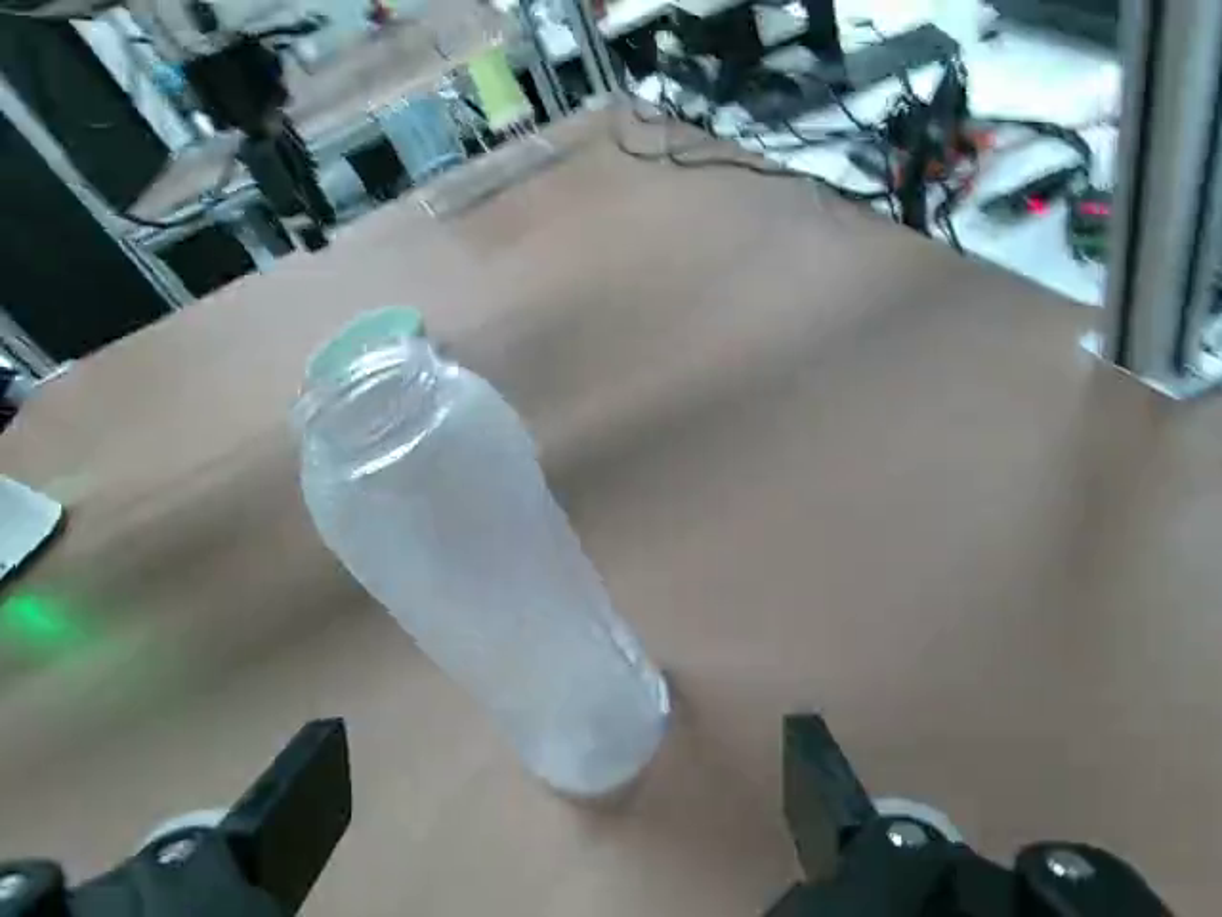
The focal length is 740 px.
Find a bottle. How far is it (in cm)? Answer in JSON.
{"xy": [478, 554], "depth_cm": 27.1}
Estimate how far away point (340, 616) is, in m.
0.55
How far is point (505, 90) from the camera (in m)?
1.09
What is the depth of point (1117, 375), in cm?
45.4
